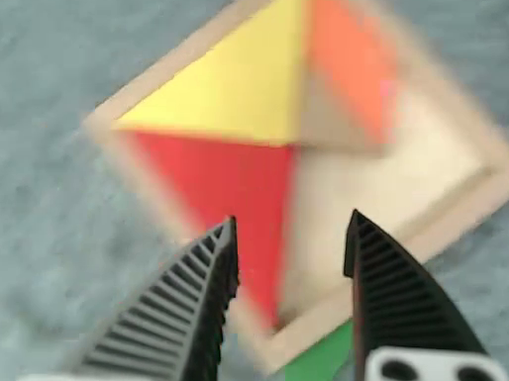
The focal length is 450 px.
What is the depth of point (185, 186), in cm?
17.4
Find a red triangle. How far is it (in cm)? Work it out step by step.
Position in the image: (220, 179)
Opposite edges: (202, 223), (292, 153)
Span in the image = √((292 − 202)² + (223 − 153)²) = 114 px
Real span ≈ 4.4 cm
Depth = focal length × real span ÷ span in the image = 450 × 4.4 ÷ 114 = 17.4 cm
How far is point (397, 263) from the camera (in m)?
0.104
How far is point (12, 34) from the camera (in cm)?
19.9
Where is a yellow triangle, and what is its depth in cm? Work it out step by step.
Position in the image: (238, 93)
Opposite edges: (209, 50), (281, 144)
Span in the image = √((281 − 209)² + (144 − 50)²) = 118 px
Real span ≈ 4.9 cm
Depth = focal length × real span ÷ span in the image = 450 × 4.9 ÷ 118 = 18.7 cm
